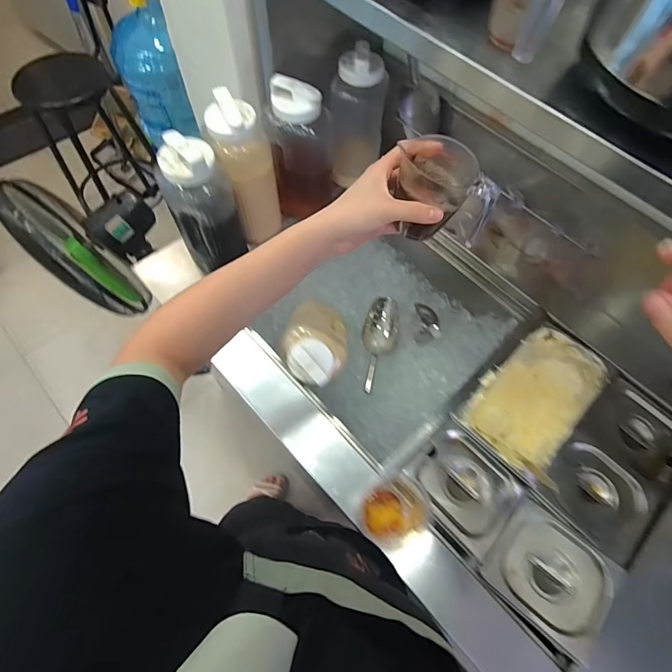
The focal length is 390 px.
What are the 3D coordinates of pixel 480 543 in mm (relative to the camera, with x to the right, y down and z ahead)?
(236, 338, 630)

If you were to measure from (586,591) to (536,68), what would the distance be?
29.07 inches

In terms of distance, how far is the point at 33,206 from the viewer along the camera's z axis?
91.7cm

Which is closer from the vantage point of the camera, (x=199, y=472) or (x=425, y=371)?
(x=425, y=371)

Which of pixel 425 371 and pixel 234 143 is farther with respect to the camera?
pixel 425 371

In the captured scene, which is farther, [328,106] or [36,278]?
[36,278]

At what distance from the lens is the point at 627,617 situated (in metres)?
0.61

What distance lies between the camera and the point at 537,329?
812mm

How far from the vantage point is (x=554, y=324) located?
81.3cm

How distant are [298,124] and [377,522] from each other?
27.55 inches

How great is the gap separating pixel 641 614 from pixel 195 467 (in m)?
1.14

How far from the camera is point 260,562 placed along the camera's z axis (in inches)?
10.39

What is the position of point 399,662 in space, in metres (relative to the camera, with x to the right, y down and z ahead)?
(0.038, 0.197, 0.233)

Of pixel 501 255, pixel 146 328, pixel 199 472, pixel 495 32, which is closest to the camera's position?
pixel 146 328

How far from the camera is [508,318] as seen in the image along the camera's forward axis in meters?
0.90

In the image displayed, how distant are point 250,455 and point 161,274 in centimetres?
76.8

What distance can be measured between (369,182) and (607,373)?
669 mm

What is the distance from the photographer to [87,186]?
1.64 metres

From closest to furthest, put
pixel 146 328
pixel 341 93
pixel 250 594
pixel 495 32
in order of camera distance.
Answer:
pixel 250 594
pixel 146 328
pixel 495 32
pixel 341 93

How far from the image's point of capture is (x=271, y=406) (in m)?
0.72

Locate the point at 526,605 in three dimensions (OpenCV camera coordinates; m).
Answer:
(0.293, 0.414, 0.593)

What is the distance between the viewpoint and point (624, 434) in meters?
0.74

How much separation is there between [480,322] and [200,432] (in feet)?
3.17
